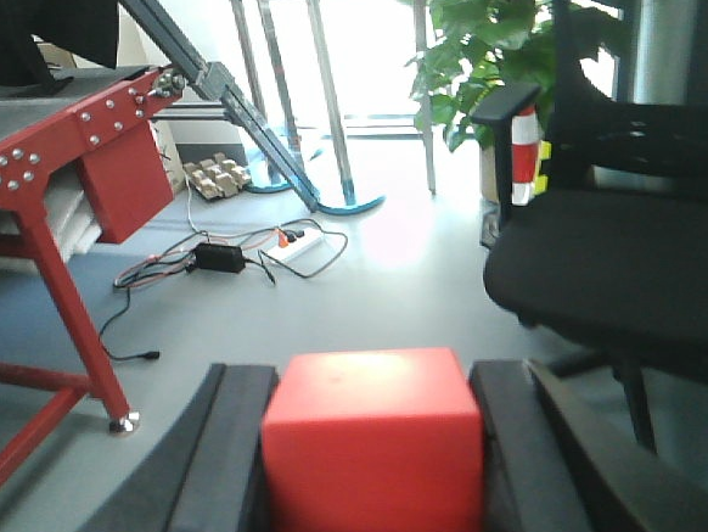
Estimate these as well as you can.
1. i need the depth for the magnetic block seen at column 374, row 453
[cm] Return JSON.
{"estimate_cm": 8.6}
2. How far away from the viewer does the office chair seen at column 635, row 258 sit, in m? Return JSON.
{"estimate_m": 1.203}
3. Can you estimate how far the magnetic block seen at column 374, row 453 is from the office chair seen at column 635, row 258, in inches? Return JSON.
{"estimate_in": 49.3}
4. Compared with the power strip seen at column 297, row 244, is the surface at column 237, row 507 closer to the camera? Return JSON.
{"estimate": true}
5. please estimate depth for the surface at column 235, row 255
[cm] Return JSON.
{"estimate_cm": 200.9}
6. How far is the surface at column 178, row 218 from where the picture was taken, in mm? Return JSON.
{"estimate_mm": 2433}
